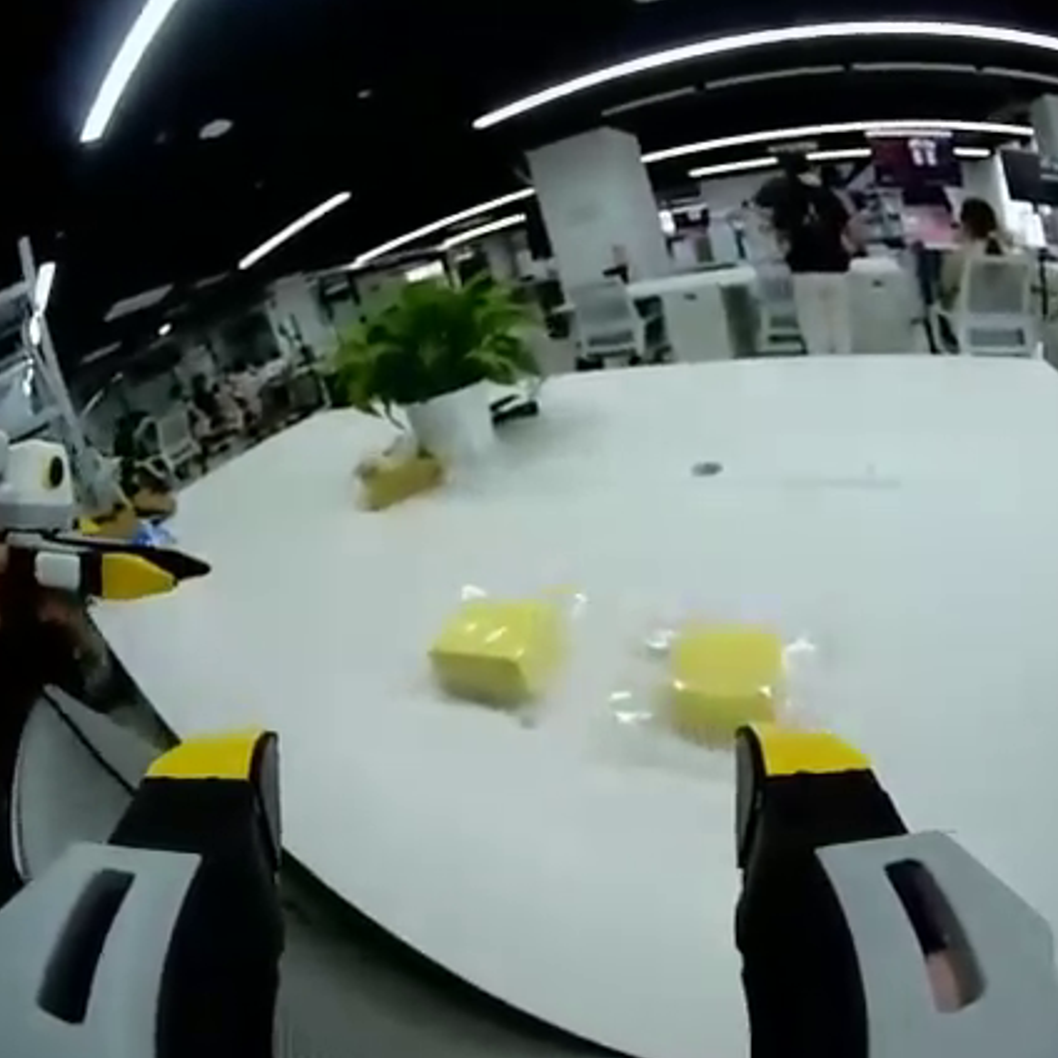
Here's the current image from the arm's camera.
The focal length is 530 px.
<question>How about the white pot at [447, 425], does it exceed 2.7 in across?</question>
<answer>yep</answer>
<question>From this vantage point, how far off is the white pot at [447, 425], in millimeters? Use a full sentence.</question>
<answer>Along the camera's viewing axis, the white pot at [447, 425] is 859 mm out.</answer>
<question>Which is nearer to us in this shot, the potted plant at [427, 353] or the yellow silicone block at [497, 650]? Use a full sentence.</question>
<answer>Comparing how far the potted plant at [427, 353] and the yellow silicone block at [497, 650] are from the camera, the nearer is the yellow silicone block.</answer>
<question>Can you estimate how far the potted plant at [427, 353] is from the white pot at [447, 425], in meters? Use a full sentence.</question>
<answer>From the white pot at [447, 425] to the potted plant at [427, 353] it is 0.144 m.</answer>
